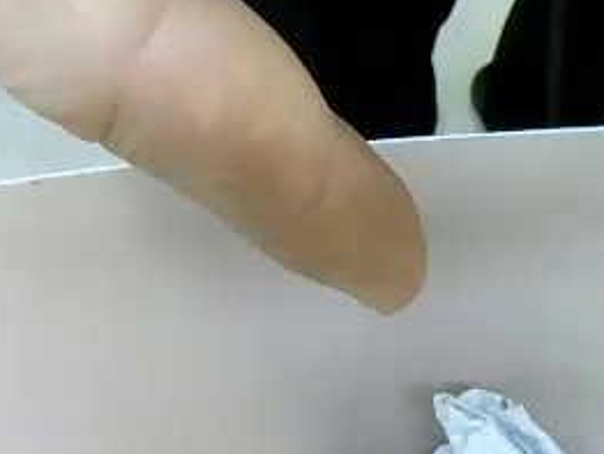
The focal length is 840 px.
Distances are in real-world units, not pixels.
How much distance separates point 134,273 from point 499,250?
0.07m

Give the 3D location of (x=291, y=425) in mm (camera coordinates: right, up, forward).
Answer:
(-3, -39, 163)

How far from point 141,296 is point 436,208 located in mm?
63

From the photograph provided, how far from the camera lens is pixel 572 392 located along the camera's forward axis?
0.16 meters

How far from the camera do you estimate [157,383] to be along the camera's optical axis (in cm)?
16.8

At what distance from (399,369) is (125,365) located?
5.6cm

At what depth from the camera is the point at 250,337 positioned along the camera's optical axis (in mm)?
167

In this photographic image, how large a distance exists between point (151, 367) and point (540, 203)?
86 millimetres

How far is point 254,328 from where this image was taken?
0.550 ft

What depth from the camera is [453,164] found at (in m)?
0.17

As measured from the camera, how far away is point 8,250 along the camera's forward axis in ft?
0.58

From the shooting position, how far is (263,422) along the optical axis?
0.16 meters

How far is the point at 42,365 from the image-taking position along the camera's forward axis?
172 mm

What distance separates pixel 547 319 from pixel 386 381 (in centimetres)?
3.5

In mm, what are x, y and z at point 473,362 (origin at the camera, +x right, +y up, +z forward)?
(34, -27, 161)

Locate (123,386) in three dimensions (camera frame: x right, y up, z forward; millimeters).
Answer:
(-38, -32, 169)

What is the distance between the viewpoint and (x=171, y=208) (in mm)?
174

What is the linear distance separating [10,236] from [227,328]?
0.176ft
